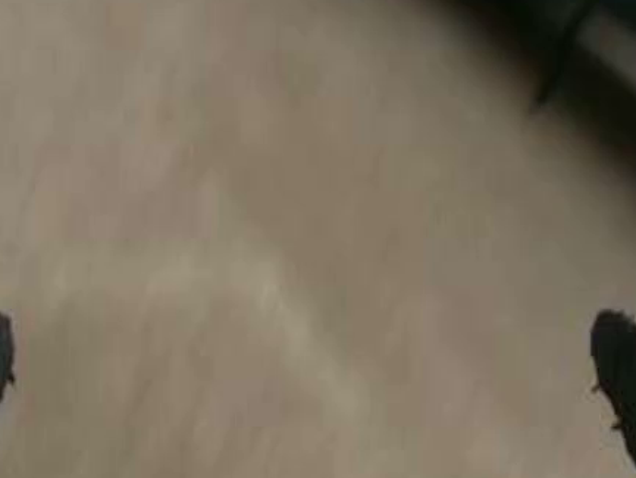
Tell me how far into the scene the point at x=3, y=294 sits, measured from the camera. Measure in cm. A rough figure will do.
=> about 52 cm
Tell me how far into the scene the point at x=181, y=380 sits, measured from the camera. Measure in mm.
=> about 545 mm
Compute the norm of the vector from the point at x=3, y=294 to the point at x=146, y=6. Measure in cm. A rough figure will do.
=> about 57 cm
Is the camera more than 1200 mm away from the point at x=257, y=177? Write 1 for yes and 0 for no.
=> 0
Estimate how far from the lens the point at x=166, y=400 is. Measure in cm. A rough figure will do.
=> about 52 cm
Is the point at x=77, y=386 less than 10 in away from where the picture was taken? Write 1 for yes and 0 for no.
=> 0
